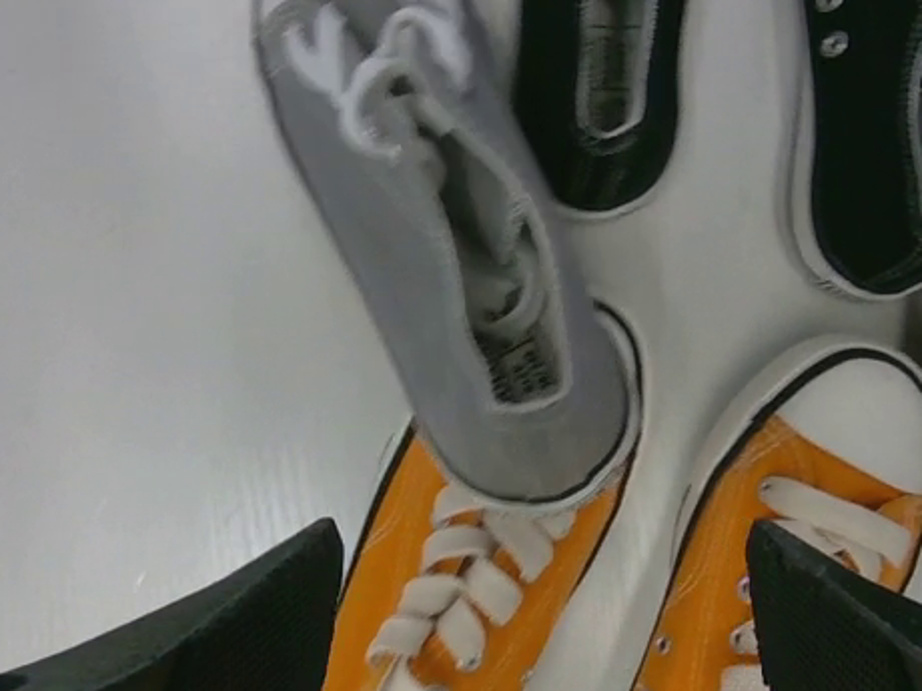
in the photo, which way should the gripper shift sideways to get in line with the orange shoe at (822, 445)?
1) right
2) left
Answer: 1
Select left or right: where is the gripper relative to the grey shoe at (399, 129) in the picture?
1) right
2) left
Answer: 1
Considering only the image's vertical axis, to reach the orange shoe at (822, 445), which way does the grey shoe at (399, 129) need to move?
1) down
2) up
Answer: 1
